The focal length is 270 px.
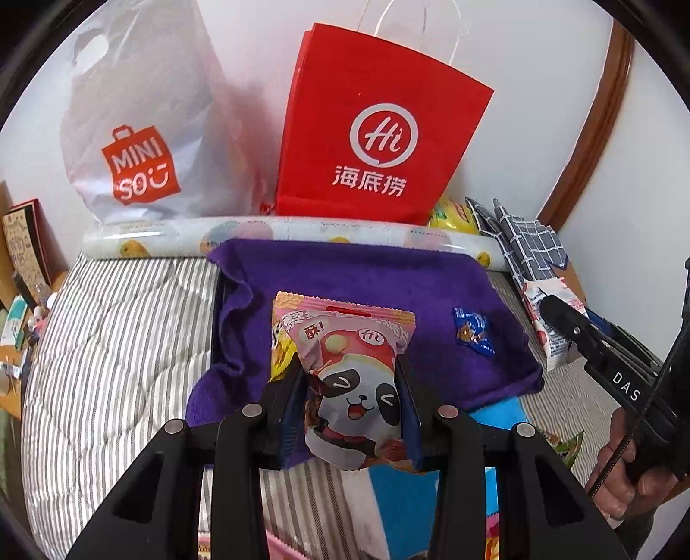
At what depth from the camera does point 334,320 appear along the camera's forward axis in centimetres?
11.6

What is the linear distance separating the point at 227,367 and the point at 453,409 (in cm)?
15.6

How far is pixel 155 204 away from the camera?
8.85 inches

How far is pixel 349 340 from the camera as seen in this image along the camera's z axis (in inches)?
4.12

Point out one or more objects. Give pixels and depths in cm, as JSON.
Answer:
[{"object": "small blue wrapper", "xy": [472, 330], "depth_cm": 28.6}, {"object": "purple cloth", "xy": [367, 276], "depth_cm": 31.5}, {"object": "pink snack packet", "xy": [345, 336], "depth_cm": 10.7}]

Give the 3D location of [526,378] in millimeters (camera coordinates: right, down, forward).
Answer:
(190, 92, 231)

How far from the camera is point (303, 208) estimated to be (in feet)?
1.08

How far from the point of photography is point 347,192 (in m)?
0.32

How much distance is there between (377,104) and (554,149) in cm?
52.6

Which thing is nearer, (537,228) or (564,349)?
(564,349)

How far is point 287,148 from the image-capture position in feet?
0.87

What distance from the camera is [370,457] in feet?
0.28

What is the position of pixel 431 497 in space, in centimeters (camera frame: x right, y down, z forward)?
(4.9, 12.2, 11.8)

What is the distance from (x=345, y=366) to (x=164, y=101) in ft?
0.86

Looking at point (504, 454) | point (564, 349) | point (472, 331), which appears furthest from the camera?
point (472, 331)

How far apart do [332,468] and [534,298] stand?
0.652 ft

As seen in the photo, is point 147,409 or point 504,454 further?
point 147,409

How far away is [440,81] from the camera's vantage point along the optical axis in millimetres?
217
